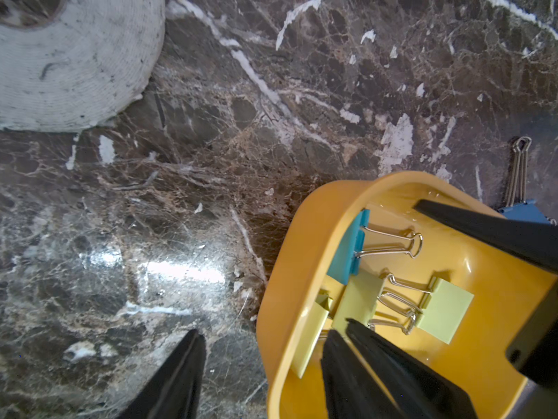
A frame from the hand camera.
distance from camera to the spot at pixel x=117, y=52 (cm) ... 11
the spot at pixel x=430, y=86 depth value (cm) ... 20
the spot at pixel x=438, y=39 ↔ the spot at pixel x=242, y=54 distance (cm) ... 16
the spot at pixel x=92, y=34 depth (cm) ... 10
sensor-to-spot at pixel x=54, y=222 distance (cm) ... 12
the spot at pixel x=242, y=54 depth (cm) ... 14
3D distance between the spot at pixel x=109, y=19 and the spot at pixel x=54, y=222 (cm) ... 10
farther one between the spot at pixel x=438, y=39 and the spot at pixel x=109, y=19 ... spot at pixel x=438, y=39
